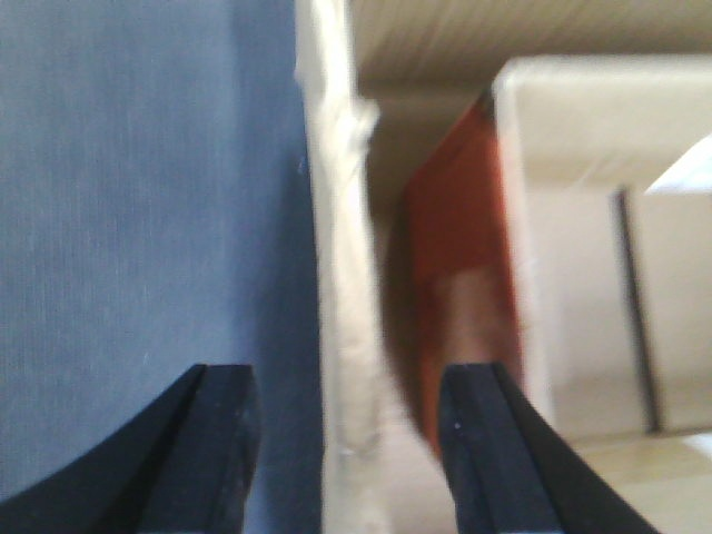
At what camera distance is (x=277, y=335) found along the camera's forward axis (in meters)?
0.307

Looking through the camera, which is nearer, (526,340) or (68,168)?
(526,340)

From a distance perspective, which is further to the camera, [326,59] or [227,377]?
[326,59]

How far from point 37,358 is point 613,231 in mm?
331

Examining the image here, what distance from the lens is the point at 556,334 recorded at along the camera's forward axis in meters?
0.312

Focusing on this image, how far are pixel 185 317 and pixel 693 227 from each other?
298 millimetres

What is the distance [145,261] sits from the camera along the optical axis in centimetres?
31.0

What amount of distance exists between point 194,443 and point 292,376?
22.6 centimetres

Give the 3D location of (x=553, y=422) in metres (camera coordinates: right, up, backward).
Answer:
(0.116, -0.099, -0.306)

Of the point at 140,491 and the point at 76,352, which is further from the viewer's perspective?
the point at 76,352

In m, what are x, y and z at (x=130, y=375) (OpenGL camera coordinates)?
(-0.116, -0.072, -0.301)

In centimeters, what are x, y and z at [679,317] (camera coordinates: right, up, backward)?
(19.2, -4.3, -31.6)

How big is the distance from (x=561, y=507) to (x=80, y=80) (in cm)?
33.7

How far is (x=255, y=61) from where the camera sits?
1.084ft

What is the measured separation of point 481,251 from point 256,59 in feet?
0.664

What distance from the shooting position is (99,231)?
31.1cm

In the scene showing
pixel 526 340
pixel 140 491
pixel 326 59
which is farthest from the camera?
pixel 526 340

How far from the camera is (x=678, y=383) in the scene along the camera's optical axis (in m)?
0.309

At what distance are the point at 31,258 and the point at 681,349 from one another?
36.8 centimetres

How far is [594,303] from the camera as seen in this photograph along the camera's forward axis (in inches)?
12.41

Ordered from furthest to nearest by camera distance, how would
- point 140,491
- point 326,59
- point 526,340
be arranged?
point 526,340, point 326,59, point 140,491

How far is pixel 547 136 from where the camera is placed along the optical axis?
0.225 m

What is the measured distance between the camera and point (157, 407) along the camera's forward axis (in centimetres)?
8.9
